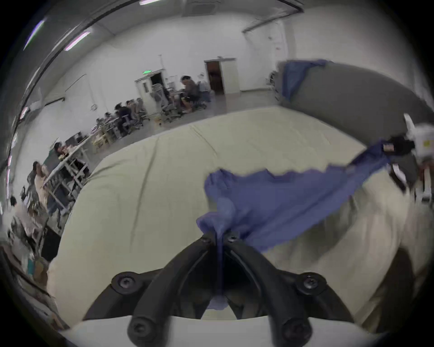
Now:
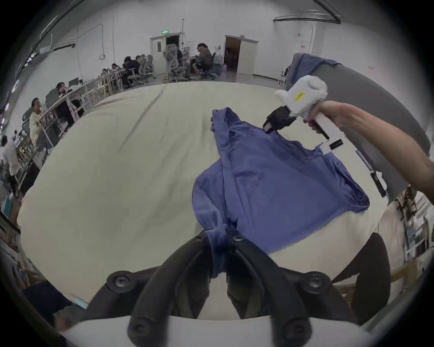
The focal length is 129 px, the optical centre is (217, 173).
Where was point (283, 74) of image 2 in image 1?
[268, 82]
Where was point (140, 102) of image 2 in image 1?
[137, 168]
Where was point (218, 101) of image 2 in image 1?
[215, 152]
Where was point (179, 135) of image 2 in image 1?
[185, 221]
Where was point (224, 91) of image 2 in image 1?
[218, 133]
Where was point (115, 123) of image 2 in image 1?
[118, 203]
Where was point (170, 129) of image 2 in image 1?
[173, 212]
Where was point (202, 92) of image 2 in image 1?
[196, 142]
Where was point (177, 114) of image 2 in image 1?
[176, 186]
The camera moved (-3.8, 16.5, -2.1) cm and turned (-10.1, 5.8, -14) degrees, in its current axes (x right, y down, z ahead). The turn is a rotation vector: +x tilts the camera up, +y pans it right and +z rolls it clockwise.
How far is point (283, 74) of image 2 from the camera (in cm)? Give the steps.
Same point in image 1: (268, 82)
Lens distortion: too large to triangulate
Depth by eye: about 453.5 cm
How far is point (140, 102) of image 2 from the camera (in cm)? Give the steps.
Same point in image 1: (137, 168)
Lens distortion: too large to triangulate
Depth by eye: about 58.8 cm
